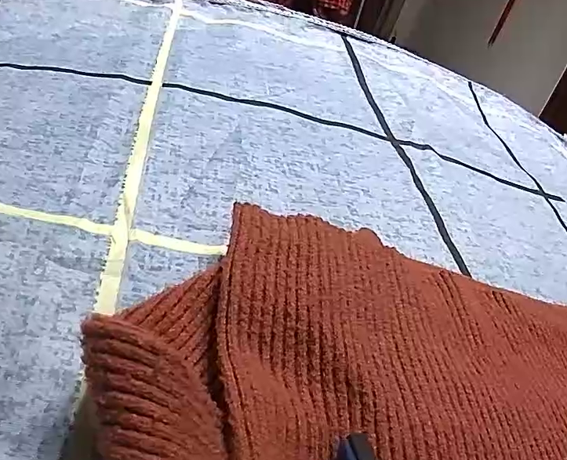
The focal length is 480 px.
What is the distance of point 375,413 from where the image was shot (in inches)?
5.06

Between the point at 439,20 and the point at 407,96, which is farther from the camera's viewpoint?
the point at 439,20

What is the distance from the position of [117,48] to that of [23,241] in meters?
0.221

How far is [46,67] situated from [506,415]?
1.033 ft

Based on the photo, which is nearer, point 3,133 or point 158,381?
point 158,381

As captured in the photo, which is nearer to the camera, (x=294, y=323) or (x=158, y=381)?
(x=158, y=381)

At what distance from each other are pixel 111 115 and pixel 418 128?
242mm

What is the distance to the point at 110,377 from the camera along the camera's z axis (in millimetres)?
90

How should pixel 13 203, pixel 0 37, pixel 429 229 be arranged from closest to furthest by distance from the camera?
pixel 13 203
pixel 429 229
pixel 0 37

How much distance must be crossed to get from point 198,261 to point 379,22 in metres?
3.744

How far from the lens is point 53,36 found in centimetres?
31.8

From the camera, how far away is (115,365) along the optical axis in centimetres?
9.2

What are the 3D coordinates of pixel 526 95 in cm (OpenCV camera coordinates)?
(128.8, -76.5, 228.5)

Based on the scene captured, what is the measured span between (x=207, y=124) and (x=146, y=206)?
93 mm

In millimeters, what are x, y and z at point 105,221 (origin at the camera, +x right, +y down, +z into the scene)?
(-69, -5, 180)

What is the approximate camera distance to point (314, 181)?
259 mm

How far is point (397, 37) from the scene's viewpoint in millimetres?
3426

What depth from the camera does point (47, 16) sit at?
1.121 ft

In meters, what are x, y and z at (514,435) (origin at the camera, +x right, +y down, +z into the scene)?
(0.080, 0.065, 0.140)

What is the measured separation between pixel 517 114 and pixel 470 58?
96.69 inches

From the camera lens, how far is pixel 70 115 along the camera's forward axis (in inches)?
9.32

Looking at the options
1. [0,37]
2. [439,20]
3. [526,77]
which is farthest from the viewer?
[439,20]

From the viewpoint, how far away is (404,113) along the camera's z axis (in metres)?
0.390
